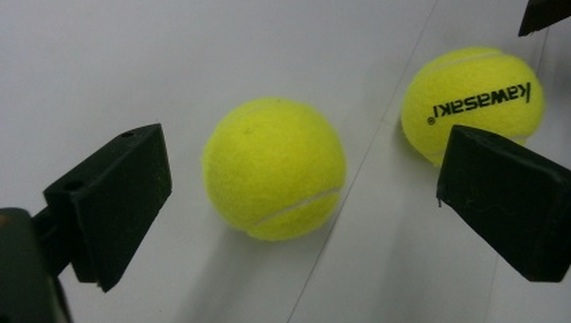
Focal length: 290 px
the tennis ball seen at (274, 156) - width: 6.0cm
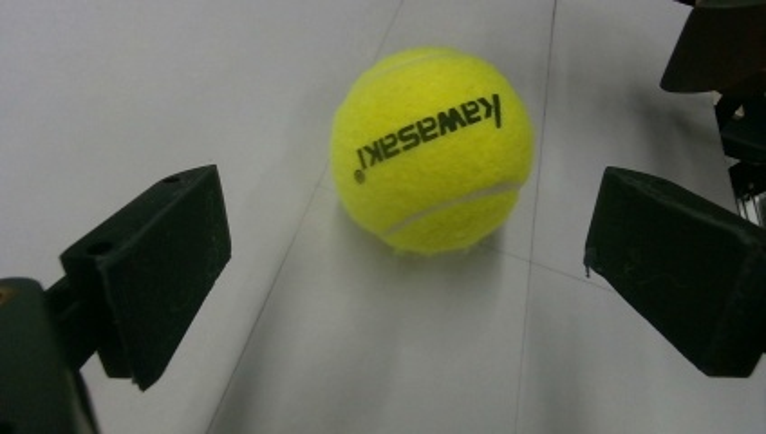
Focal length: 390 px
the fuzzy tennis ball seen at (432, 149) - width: 6.0cm
